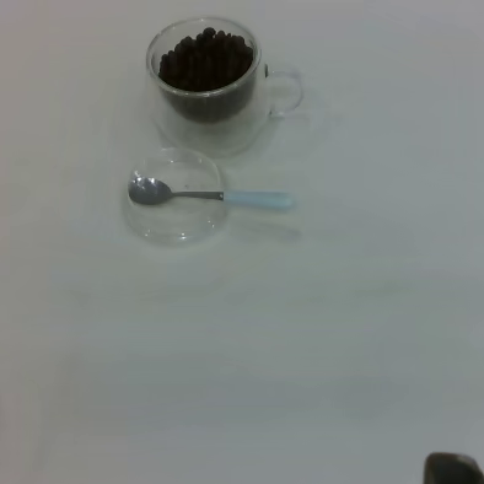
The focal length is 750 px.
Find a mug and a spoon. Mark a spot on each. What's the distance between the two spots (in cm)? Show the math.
Mug: at (218, 122), depth ≈ 58.4 cm
Spoon: at (146, 191), depth ≈ 58.0 cm
Offset across the image ≈ 7.7 cm
Depth offset = 58.4 - 58.0 = 0.4 cm
Total distance = sqrt(offset across the image^2 + depth offset^2) = sqrt(7.7^2 + 0.4^2) = 7.7 cm
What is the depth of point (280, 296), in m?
0.529
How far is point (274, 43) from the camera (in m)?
0.659
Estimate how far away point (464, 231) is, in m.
0.549
